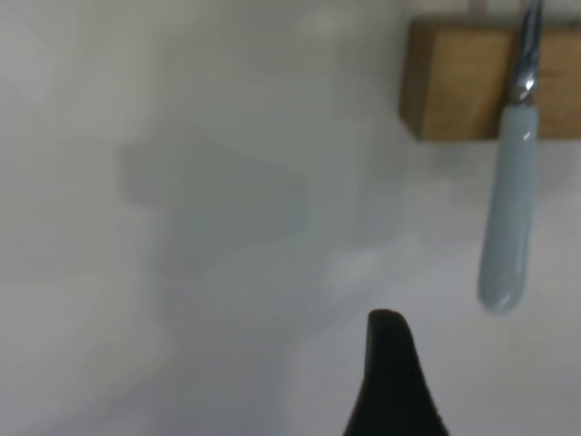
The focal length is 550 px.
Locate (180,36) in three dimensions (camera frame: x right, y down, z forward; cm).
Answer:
(-3.7, -6.0, 17.8)

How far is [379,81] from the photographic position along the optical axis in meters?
0.185

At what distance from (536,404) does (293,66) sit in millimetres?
183

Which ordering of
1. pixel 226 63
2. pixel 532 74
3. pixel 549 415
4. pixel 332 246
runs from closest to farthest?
pixel 532 74
pixel 226 63
pixel 332 246
pixel 549 415

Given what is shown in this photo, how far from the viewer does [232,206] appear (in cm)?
20.3

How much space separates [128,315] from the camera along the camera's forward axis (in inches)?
8.72

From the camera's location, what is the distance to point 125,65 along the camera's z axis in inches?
7.15

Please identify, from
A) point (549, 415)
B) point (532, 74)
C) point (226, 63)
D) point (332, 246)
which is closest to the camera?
point (532, 74)

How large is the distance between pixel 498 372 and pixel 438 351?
0.098ft

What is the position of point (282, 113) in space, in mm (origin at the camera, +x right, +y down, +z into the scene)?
(-5, -38, 190)

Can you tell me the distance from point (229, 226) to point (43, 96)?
76 millimetres

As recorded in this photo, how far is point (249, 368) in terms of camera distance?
235 mm

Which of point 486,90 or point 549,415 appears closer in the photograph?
point 486,90

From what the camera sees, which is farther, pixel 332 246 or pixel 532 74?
pixel 332 246

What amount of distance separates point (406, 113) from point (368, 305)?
0.083 metres

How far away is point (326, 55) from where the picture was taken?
0.183 metres

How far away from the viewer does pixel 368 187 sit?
0.665 feet

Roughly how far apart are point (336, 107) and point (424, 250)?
0.066 meters

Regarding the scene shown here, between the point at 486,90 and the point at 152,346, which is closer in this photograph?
the point at 486,90

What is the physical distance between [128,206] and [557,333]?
0.592 ft

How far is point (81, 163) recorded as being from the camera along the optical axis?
195mm

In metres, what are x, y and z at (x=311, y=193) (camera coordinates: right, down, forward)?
(0.006, -0.011, 0.203)

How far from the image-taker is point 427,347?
235 mm
